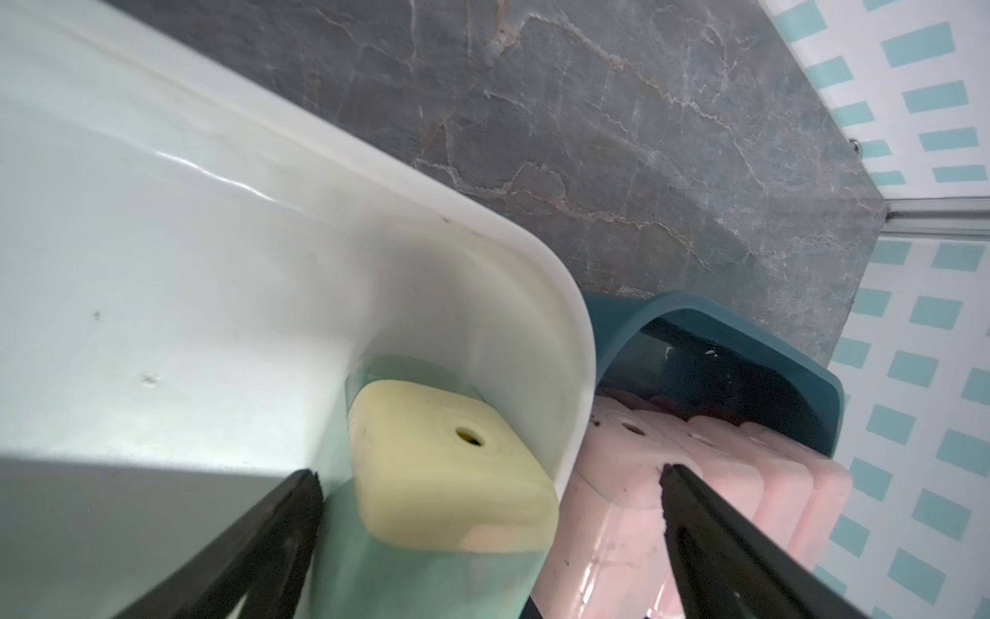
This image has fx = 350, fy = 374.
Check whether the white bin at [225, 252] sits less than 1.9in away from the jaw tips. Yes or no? no
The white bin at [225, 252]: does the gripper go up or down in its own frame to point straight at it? up
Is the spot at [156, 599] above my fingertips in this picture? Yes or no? no
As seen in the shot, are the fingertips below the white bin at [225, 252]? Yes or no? yes
